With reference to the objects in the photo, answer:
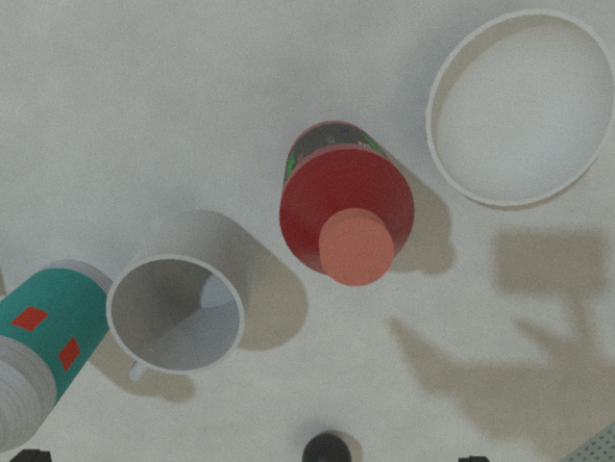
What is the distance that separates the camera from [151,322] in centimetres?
31.8

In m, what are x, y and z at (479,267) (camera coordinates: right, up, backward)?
(0.132, -0.028, -0.357)

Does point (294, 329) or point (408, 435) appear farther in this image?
point (408, 435)

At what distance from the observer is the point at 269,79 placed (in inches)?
12.11

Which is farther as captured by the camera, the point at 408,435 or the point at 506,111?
the point at 408,435

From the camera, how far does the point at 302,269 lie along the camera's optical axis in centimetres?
35.6

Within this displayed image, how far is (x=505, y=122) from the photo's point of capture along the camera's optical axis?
1.033 feet

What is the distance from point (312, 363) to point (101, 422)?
195 mm

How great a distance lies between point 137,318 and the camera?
0.308 meters

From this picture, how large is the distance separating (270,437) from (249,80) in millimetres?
303

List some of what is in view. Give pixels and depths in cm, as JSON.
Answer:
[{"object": "bottle", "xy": [344, 204], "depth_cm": 20.0}, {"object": "bowl", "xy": [521, 107], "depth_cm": 31.2}, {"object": "ball", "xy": [327, 449], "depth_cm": 38.1}, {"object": "mug", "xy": [184, 295], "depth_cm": 35.9}]

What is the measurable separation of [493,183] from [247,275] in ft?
0.585

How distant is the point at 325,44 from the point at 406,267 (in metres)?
0.171

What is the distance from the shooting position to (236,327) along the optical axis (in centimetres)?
30.0

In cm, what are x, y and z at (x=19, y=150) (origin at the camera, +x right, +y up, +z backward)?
(-20.0, 5.6, -32.2)

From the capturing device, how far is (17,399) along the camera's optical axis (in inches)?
9.62

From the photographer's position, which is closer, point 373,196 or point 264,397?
point 373,196

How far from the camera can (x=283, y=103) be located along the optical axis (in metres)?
0.313
